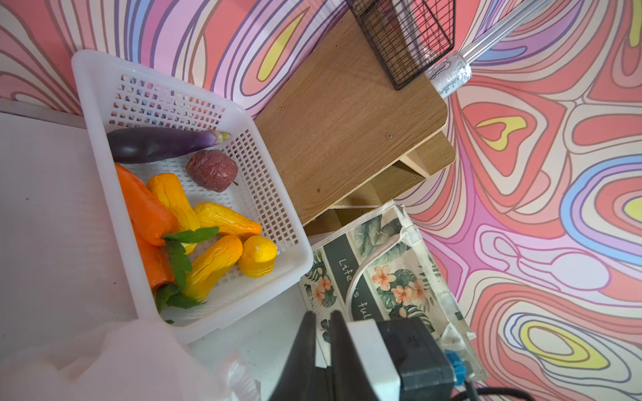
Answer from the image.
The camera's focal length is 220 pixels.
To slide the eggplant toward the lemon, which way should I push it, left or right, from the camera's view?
Right
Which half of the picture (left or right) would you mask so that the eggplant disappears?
Left
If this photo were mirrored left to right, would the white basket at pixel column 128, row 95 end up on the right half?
Yes
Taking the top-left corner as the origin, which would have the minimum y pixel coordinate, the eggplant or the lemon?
The eggplant
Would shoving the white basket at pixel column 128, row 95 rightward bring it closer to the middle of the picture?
Yes
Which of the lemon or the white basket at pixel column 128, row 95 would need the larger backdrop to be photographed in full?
The white basket
